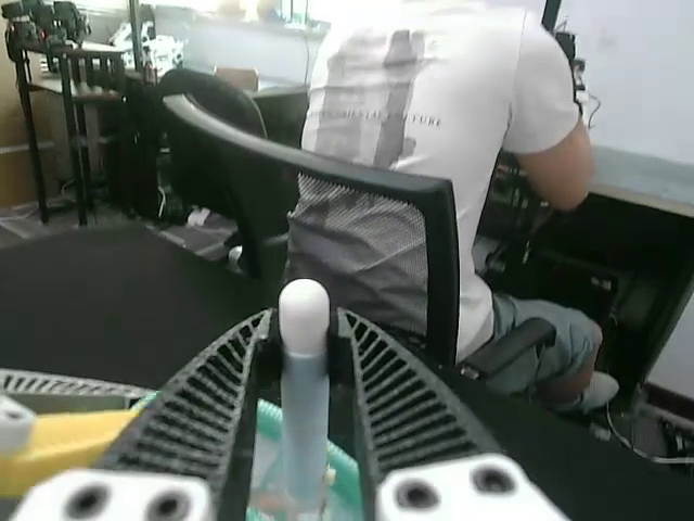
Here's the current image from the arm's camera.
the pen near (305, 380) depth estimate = 0.13 m
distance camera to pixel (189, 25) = 2.56 m
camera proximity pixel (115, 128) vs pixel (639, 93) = pixel (639, 93)
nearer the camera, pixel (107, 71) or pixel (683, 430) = pixel (683, 430)
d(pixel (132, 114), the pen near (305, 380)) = 2.41 m
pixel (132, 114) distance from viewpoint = 2.25 m
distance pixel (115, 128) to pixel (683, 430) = 2.61 m
